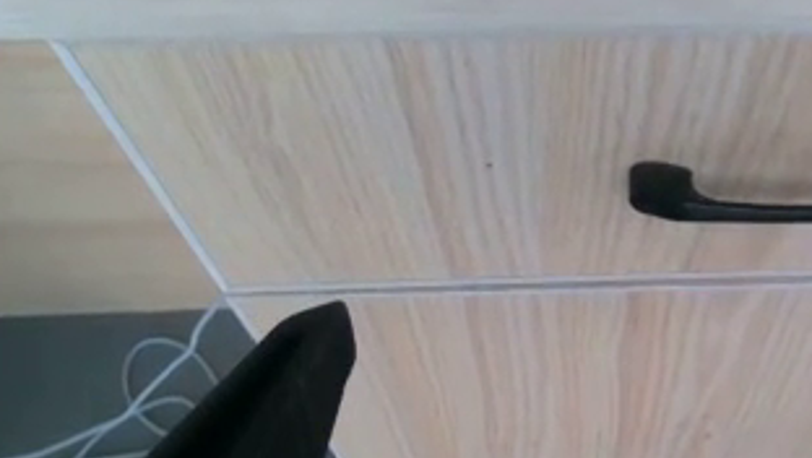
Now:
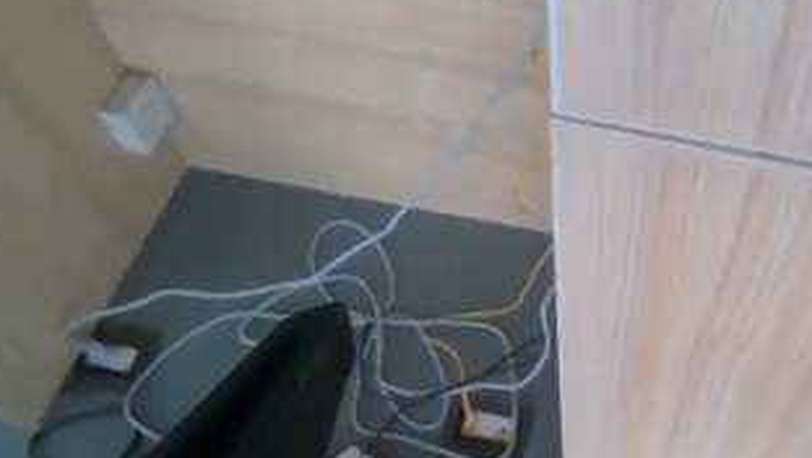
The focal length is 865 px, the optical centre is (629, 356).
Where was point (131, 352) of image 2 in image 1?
out of view
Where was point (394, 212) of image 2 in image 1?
[200, 317]
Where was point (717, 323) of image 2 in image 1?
[501, 430]
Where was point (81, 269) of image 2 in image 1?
out of view
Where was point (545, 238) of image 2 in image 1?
hidden
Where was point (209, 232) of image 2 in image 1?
[1, 387]
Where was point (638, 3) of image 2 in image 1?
[257, 179]
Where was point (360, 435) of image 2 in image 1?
out of view
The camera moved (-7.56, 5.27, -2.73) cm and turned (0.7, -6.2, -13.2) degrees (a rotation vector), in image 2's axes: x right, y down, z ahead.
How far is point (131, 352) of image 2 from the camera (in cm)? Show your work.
Same point in image 1: out of view, so can't triangulate
Estimated depth ~ 102.7 cm
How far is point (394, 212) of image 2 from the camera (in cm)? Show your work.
Same point in image 1: (200, 317)
Lens distortion: small
Corrected for the turn = (200, 317) rotated by (-0.7, 6.2, 13.2) degrees = (329, 247)
Parallax in x = 329 - 394 = -65 px
Pixels from centre = 329 - 629 = -300 px
Depth = (focal length * move right - pixels from centre * move ahead) / parallax = (865 * (-7.56) - (-300) * (-2.73)) / (-65) = (-6539.4 - 819) / (-65) = -7358.4 / (-65) = 113.2 cm
